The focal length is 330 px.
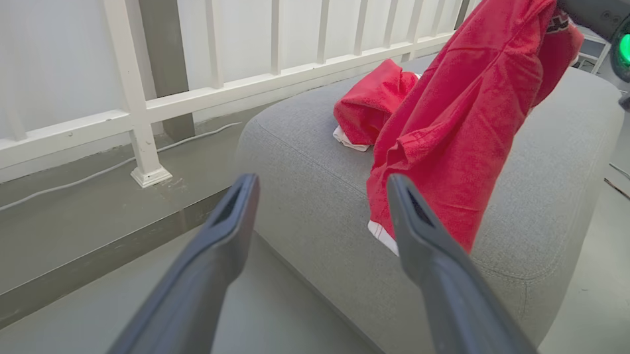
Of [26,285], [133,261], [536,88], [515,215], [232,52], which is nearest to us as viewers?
[536,88]

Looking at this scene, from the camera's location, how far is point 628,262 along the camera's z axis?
0.843m

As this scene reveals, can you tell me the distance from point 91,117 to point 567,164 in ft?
2.871

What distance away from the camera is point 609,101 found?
81.5 cm

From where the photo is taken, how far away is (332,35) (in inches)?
45.48

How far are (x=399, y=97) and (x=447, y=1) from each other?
144.1 cm

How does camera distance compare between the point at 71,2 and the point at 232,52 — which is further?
the point at 232,52

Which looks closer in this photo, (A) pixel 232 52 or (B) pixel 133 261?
(B) pixel 133 261

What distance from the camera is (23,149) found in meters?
0.550

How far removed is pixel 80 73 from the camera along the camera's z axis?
0.777m

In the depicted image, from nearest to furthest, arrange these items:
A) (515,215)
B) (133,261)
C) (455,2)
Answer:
(515,215) < (133,261) < (455,2)

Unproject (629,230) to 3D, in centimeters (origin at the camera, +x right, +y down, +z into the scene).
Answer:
(94.7, 16.2, 95.1)

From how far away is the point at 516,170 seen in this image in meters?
0.467

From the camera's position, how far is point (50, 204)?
68.3 cm

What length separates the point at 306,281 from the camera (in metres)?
0.614

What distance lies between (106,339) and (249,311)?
246mm

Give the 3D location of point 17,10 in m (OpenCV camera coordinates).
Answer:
(-0.627, -0.351, 0.631)

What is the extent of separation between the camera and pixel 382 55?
122.7 centimetres

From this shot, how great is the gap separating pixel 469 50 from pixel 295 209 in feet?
1.139

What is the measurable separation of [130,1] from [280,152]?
2.086ft

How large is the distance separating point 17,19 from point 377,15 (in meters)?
1.126

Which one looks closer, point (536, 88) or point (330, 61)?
point (536, 88)

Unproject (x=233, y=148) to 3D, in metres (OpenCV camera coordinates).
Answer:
(-0.238, -0.084, 0.936)
